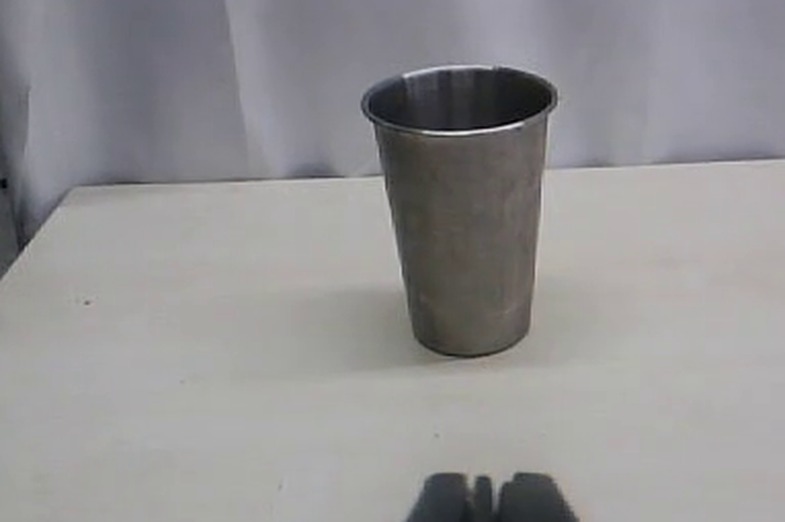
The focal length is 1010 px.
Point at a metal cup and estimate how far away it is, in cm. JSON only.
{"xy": [460, 209], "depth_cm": 45.0}
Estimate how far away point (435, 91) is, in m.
0.50
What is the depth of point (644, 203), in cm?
63.5
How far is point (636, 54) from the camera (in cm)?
66.2
